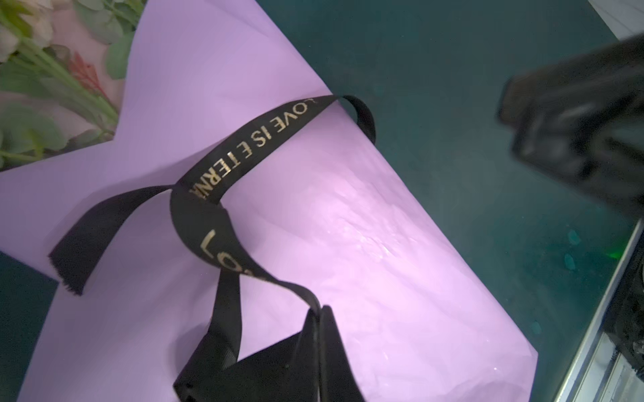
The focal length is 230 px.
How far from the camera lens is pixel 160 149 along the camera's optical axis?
148 mm

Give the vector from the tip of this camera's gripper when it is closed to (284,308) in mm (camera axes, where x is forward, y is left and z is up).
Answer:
(62, 23, -23)

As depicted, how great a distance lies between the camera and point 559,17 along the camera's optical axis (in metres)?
0.315

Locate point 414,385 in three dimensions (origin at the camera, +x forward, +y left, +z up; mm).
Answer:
(165, -70, -131)

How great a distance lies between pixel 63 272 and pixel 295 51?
20.9 centimetres

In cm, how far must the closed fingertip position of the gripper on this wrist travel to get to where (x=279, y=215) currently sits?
8.0

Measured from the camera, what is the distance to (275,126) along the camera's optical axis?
0.162m

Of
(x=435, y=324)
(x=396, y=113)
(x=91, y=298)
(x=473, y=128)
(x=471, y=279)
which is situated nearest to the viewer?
(x=91, y=298)

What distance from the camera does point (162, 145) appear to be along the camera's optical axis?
0.148 meters

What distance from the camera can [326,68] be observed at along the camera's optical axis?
217 millimetres

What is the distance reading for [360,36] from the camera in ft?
0.759

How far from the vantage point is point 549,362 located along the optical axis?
0.230 metres

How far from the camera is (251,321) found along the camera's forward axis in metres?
0.154

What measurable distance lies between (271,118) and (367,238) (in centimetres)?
10.7

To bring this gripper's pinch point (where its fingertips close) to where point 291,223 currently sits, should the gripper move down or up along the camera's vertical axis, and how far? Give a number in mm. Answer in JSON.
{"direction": "up", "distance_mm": 32}

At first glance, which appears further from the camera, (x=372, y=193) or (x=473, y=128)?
(x=473, y=128)

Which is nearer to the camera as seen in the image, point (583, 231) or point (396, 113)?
point (396, 113)

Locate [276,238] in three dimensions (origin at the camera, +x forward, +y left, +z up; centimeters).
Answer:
(15.7, 3.0, -2.9)

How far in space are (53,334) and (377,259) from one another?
0.205 meters

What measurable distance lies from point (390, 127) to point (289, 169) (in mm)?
120

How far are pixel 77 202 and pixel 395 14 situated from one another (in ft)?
1.045

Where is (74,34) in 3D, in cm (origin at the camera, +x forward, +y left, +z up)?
(15.3, 16.8, 10.2)

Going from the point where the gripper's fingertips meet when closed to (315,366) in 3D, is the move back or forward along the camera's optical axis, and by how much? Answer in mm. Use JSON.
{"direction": "back", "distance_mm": 26}

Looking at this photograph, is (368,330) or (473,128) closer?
(368,330)

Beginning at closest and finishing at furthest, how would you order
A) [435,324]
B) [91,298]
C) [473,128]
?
[91,298], [435,324], [473,128]

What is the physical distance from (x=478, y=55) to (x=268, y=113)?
0.268 metres

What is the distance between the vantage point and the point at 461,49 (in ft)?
0.860
